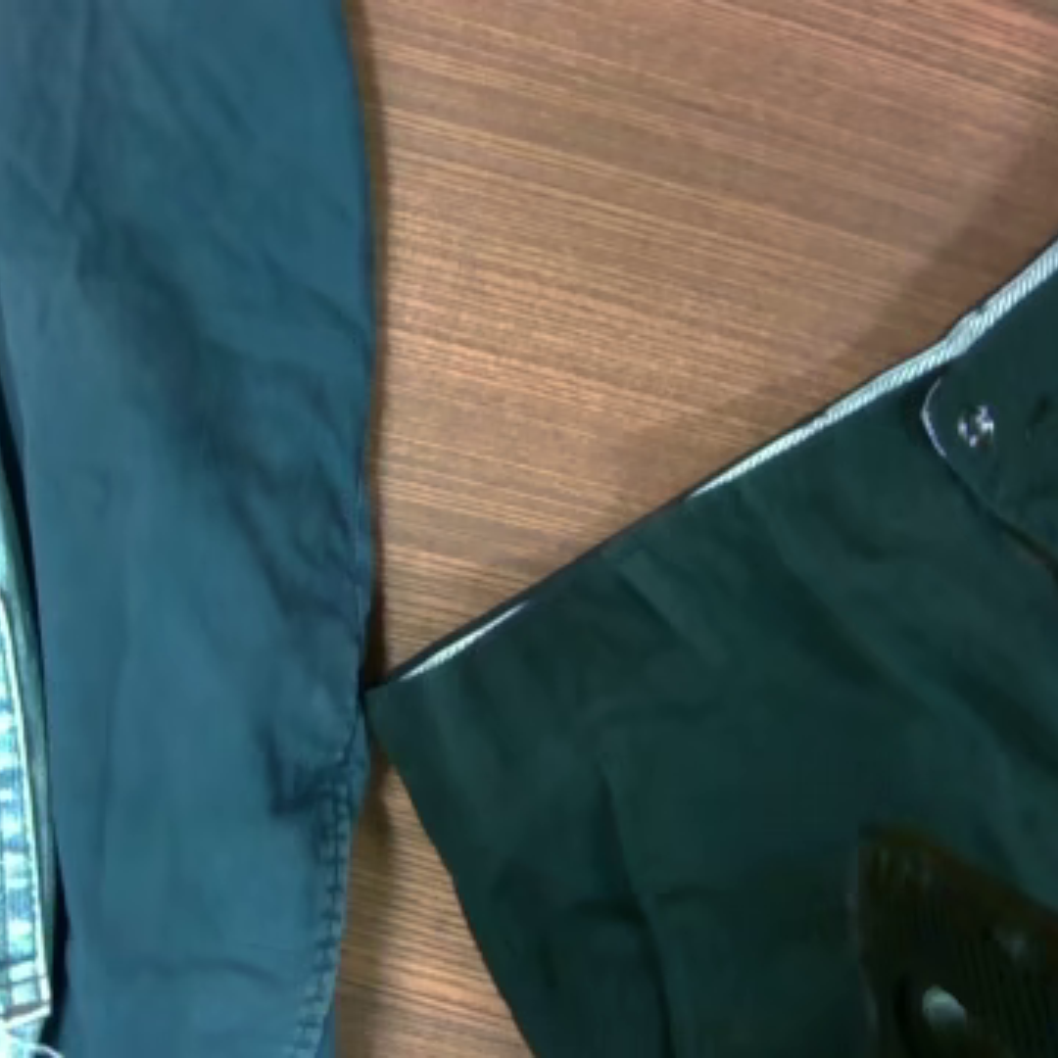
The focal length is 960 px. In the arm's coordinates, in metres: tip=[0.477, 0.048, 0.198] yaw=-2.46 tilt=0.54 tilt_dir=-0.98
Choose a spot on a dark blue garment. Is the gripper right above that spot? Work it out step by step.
Dark blue garment: pixel (163, 174)
Spot straight below the gripper: (350, 703)
Offset right in the image ≈ -0.054 m
Offset up in the image ≈ 0.147 m
Image right, in the arm's axes = (cos(yaw), sin(yaw)) = (cos(-2.46), sin(-2.46)) = (-0.777, -0.630)
Image up, in the arm's axes = (-sin(yaw), cos(yaw)) = (0.630, -0.777)
Move = offset right × image right + offset up × image up = -0.054 × (-0.777, -0.630) + 0.147 × (0.630, -0.777) = (0.135, -0.080) m
New position = tip + move = (0.477, 0.048) + (0.135, -0.080) = (0.612, -0.032) m
Distance to move = √(0.135² + (-0.080)²) = 0.157 m
Lined up (within 0.02 m)? 0.157 ≥ 0.02, so no
